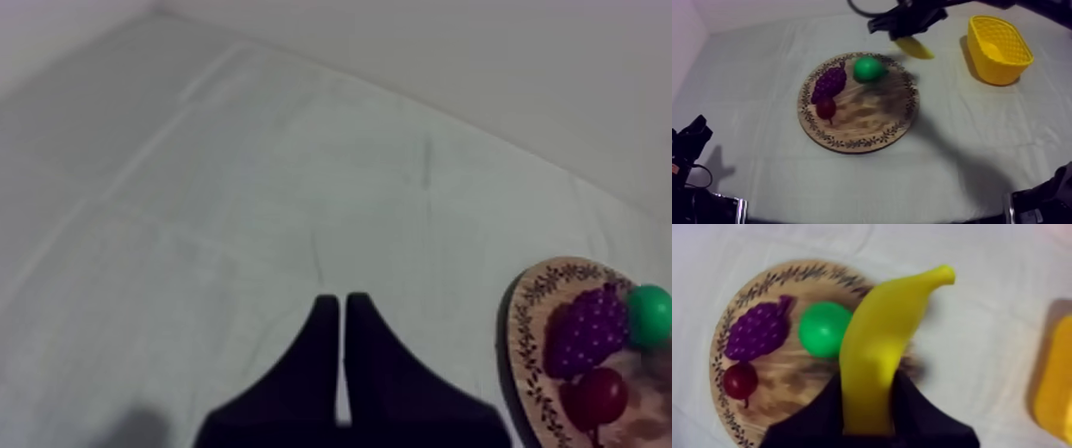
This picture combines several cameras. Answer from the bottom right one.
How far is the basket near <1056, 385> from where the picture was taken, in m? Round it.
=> It's about 0.24 m away.
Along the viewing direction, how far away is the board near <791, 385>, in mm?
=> 289 mm or so.
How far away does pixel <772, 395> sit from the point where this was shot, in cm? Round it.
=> That's 29 cm.
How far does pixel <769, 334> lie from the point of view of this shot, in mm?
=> I'd estimate 253 mm.
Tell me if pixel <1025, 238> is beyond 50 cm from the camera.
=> No
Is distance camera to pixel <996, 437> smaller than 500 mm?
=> Yes
